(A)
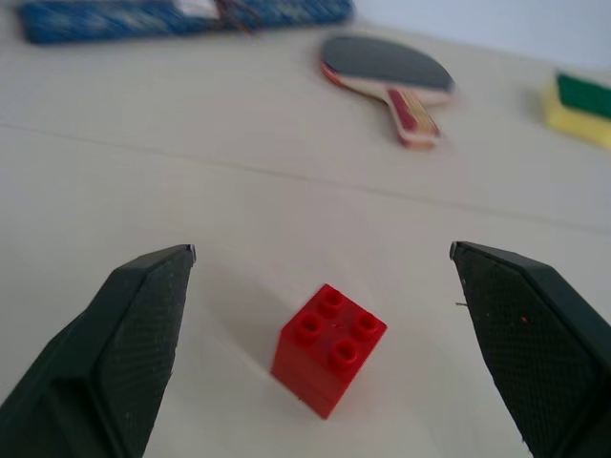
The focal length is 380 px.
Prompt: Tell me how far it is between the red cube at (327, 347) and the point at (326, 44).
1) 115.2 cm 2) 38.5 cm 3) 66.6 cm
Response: 2)

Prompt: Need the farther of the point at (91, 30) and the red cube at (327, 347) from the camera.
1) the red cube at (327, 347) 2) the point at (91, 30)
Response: 2)

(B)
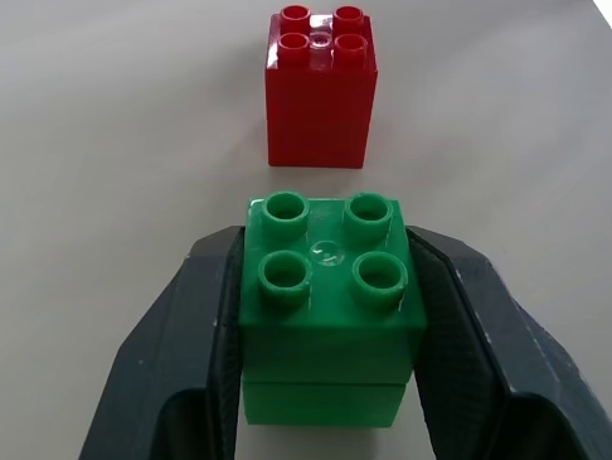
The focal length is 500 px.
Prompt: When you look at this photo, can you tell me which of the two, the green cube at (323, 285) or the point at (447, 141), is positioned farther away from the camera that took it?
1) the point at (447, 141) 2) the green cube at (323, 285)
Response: 1)

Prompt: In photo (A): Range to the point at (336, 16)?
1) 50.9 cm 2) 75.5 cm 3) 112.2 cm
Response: 1)

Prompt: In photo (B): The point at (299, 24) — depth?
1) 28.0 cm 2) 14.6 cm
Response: 2)

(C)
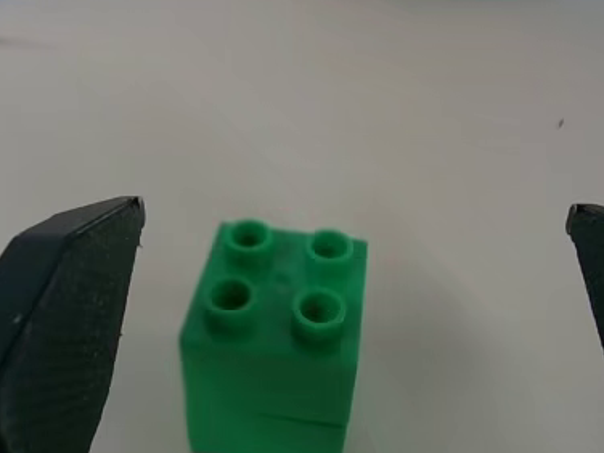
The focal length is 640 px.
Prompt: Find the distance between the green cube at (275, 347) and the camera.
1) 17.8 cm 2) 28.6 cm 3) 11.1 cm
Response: 3)

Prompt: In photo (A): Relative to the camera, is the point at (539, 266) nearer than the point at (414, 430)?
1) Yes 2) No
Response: 1)

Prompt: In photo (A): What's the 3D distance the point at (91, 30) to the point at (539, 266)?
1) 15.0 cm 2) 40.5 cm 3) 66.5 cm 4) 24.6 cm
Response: 2)

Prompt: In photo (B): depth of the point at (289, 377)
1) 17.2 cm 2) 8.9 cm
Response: 2)

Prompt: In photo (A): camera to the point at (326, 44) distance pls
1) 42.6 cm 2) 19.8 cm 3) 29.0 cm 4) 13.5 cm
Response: 1)

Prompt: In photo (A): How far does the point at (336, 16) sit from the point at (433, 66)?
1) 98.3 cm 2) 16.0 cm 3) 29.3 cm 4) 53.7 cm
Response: 2)

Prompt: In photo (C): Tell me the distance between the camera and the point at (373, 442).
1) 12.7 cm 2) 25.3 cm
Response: 1)

